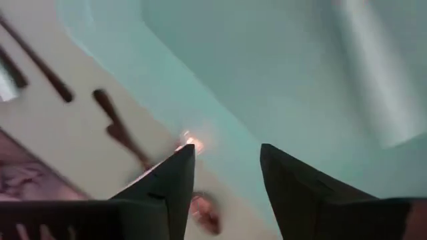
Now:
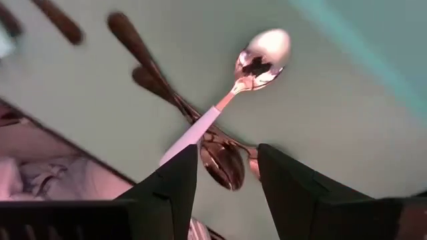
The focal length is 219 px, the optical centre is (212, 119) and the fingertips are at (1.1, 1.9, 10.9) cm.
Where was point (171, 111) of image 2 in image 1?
[130, 157]
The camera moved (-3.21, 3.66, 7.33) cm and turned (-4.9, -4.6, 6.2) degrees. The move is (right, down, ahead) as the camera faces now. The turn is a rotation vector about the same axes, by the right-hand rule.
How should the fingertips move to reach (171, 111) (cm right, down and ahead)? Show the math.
In image 1: (130, 157)
Lens distortion: small
Corrected for the turn = (130, 157) rotated by (4.9, 4.6, -6.2) degrees = (154, 145)
Shift in y = 145 - 111 = 34 px
Pixels from centre = 145 - 119 = 26 px
Depth = (focal length * move down - pixels from centre * move ahead) / shift = (219 * 3.66 - 26 * 7.33) / 34 = (801.54 - 190.58) / 34 = 610.96 / 34 = 18.0 cm
Right of the camera = (x - centre x) * depth / focal length = (171 - 212) * 18.0 / 219 = -3.4 cm
Down from the camera = (y - centre y) * depth / focal length = (111 - 119) * 18.0 / 219 = -0.7 cm
Offset = (right, down, depth) - fingertips = (-3.4, -0.7, 18.0) - (1.1, 1.9, 10.9) = (-4.5, -2.6, 7.1) cm
Between the fingers? no
